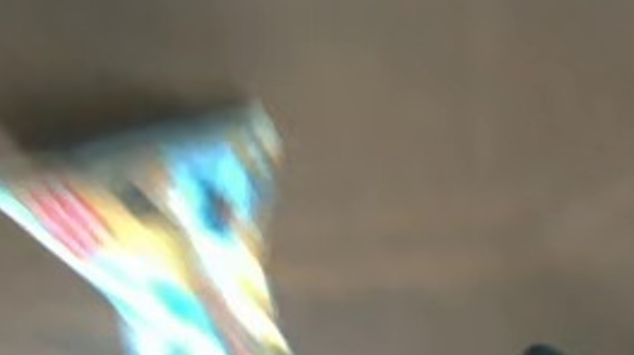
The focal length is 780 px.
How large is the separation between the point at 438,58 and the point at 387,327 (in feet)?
0.476

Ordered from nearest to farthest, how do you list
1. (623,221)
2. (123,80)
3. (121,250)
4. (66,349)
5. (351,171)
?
1. (121,250)
2. (66,349)
3. (123,80)
4. (351,171)
5. (623,221)

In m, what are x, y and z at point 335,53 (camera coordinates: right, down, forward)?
(0.008, -0.063, 0.398)

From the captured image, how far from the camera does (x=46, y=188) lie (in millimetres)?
256

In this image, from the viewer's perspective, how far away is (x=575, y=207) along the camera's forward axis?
441 millimetres

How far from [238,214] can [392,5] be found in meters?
0.165

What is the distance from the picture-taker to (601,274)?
1.441 feet

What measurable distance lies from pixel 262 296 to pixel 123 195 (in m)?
0.109

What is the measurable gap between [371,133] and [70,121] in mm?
149

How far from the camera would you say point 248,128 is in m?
0.366

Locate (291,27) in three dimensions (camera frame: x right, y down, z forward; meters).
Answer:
(-0.013, -0.076, 0.392)

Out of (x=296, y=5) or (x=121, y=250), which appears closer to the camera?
(x=121, y=250)

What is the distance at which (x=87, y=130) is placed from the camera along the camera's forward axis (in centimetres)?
33.7

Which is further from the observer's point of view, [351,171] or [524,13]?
[524,13]

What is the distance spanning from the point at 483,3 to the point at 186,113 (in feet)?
0.624

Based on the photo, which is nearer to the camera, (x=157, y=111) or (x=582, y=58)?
(x=157, y=111)

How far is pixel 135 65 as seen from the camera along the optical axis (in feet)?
1.157

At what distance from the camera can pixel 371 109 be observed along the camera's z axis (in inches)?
15.77

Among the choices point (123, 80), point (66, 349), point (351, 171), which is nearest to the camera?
point (66, 349)

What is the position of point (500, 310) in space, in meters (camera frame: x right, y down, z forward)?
(0.090, 0.065, 0.408)

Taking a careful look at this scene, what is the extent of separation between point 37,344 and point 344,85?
0.191m

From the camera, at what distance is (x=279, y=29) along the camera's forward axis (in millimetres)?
389

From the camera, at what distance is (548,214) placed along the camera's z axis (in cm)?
43.3
